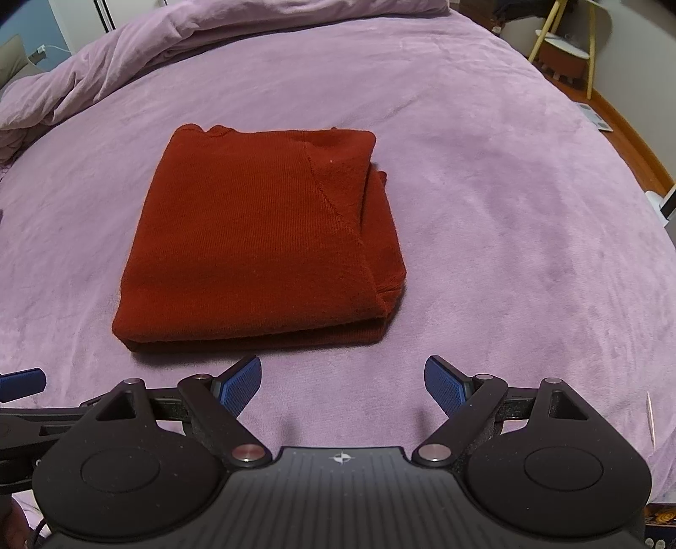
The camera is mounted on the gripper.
Input: For the rust-red knitted garment at (257, 236) and the whole bed at (485, 178), whose distance to the camera is larger?
Output: The whole bed.
Input: Is point (211, 145) nearer to the camera than point (455, 309), or the other way round?
Output: Point (455, 309).
Input: I'd like the distance from the camera to point (252, 407).
Output: 207 mm.
Input: Compared to point (270, 376), how much farther from the lens is point (571, 122)?
Output: 121 mm.
